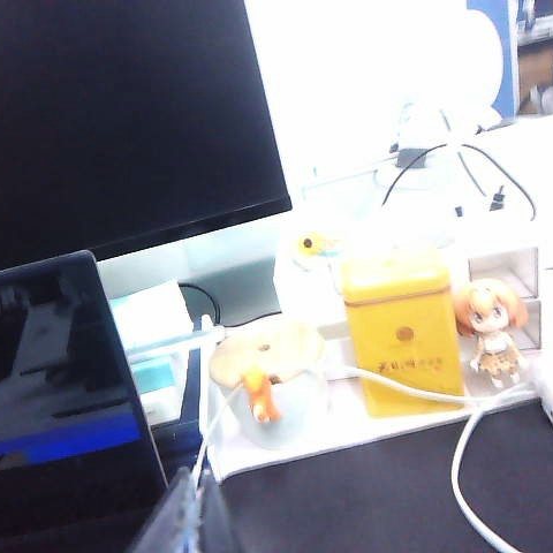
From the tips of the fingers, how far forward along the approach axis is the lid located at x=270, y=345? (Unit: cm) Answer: ~30.4 cm
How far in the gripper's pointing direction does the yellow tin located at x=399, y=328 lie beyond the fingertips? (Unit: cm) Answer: ~28.3 cm
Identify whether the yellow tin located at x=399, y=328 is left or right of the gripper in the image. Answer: right
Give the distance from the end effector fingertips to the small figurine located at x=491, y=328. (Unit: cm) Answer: ~40.6 cm
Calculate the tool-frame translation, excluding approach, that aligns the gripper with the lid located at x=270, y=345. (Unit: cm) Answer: 2.1 cm to the right / 21.6 cm down
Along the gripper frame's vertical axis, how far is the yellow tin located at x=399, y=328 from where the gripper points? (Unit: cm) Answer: 18.0 cm down
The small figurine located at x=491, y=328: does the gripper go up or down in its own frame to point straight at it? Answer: down
